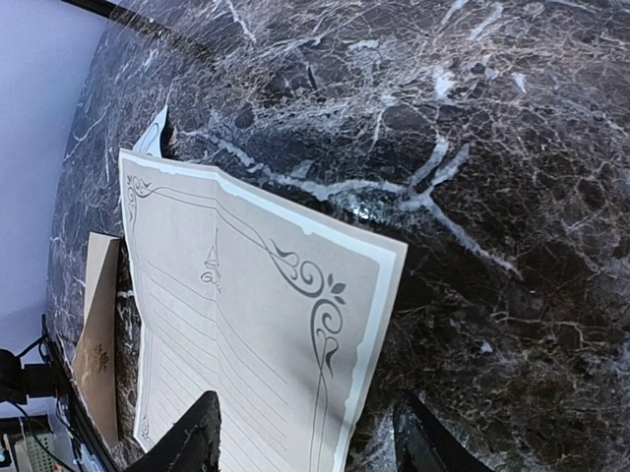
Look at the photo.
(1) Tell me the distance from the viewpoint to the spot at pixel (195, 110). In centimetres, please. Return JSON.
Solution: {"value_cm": 22.3}
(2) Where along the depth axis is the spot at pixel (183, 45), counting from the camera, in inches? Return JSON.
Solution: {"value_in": 10.1}
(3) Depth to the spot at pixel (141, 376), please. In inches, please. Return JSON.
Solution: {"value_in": 9.4}
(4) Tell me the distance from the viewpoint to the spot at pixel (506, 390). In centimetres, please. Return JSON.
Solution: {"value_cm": 9.2}
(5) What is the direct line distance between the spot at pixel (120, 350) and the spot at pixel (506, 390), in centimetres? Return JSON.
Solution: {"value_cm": 30.8}
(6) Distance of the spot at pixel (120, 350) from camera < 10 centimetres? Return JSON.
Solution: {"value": false}
